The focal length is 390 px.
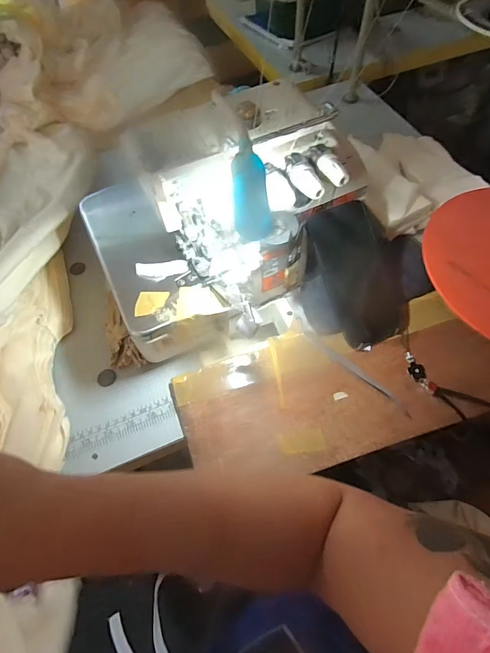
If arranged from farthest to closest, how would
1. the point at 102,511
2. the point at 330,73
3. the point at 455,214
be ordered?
1. the point at 330,73
2. the point at 455,214
3. the point at 102,511

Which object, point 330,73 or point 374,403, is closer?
point 374,403

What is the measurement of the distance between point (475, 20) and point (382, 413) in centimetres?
46.8

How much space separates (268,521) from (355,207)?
356 mm

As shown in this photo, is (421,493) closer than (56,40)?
No

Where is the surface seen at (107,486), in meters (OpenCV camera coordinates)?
(-0.089, 0.103, 0.254)

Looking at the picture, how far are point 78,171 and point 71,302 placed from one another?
223mm

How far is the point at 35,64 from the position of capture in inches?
27.62

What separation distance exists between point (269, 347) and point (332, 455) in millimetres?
141

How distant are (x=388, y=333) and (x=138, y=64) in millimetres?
762

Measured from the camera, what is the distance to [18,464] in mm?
222

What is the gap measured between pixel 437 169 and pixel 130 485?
544mm

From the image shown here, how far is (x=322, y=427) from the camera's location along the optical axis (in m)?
0.440

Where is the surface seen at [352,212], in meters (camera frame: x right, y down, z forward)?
(0.128, -0.136, 0.469)

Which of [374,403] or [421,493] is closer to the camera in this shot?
[374,403]

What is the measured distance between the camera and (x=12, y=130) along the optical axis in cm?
68.5

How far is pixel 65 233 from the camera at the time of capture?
51.5 centimetres

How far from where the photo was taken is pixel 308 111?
386 millimetres

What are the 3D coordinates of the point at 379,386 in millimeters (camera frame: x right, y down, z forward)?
(153, 69, 455)

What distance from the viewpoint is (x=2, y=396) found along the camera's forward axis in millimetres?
409

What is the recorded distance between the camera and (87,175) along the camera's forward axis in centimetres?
61.8

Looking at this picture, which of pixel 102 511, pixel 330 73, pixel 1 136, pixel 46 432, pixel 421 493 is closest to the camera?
pixel 102 511

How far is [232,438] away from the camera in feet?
1.428
